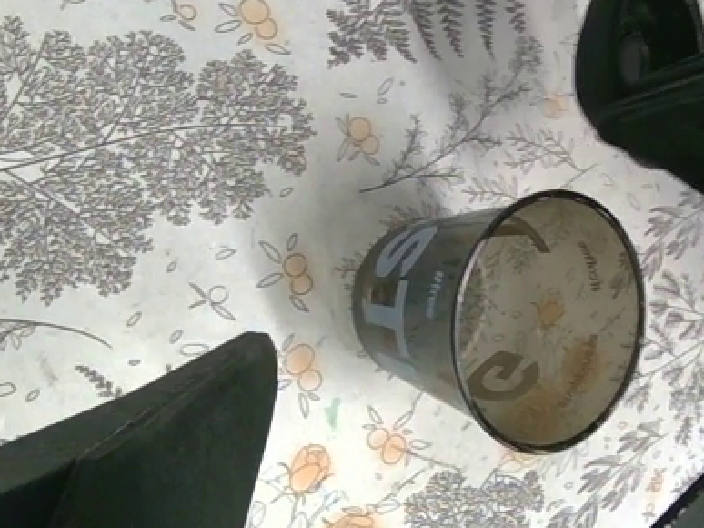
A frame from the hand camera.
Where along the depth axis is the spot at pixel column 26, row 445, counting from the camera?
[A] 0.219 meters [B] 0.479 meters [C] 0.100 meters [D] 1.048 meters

[C]

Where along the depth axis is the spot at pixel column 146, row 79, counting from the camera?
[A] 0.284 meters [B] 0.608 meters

[A]

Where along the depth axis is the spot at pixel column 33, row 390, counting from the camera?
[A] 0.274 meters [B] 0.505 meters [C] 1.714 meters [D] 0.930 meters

[A]

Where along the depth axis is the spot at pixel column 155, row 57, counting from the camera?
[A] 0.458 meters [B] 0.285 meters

[B]

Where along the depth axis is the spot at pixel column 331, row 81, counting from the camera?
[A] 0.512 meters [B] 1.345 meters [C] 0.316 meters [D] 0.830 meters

[C]

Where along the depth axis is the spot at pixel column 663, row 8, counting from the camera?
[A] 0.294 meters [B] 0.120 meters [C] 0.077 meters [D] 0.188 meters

[A]

